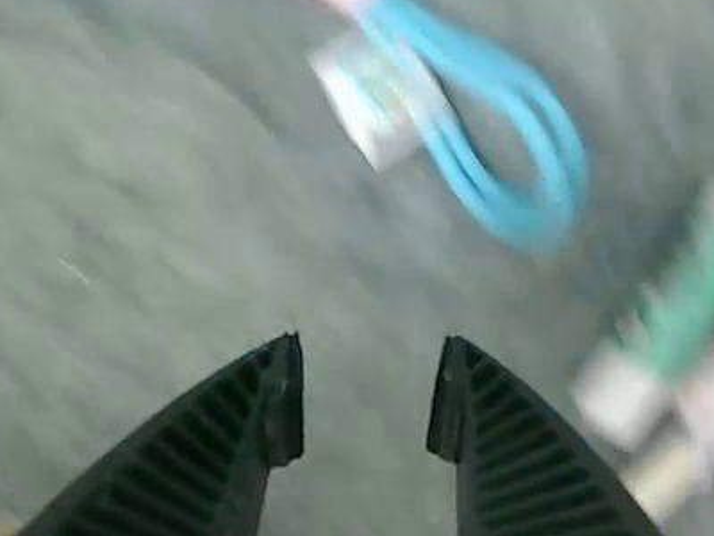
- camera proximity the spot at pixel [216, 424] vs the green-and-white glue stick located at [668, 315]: the spot at pixel [216, 424]
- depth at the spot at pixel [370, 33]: 0.227 m
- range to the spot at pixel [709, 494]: 0.270 m
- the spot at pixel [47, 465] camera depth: 0.245 m
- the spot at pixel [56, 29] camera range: 0.217 m
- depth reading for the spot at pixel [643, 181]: 0.245 m
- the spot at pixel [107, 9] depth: 0.218 m
